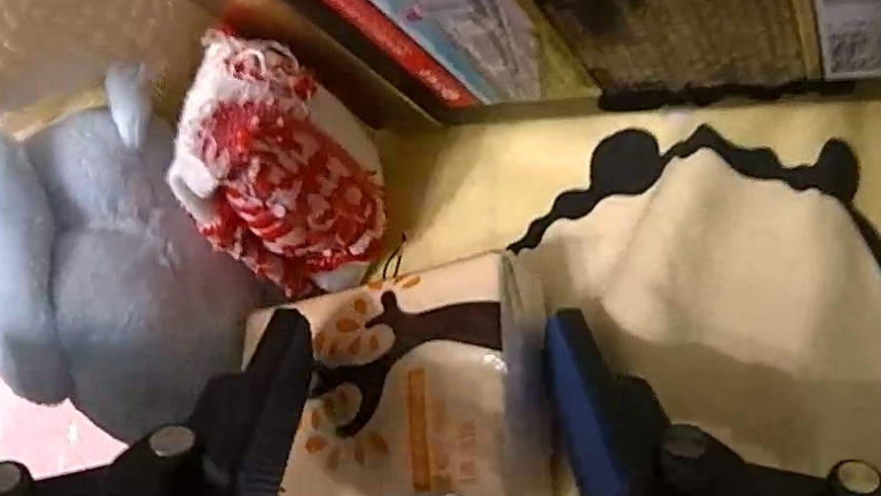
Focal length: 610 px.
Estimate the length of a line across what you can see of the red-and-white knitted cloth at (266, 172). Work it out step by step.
Actual span ≈ 4.2 cm
Opposite edges: (202, 233), (340, 103)
Span in the image = √((340 - 202)² + (233 - 103)²) = 190 px
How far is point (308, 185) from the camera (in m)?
0.125
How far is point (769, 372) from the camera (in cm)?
9.7
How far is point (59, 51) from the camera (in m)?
0.124
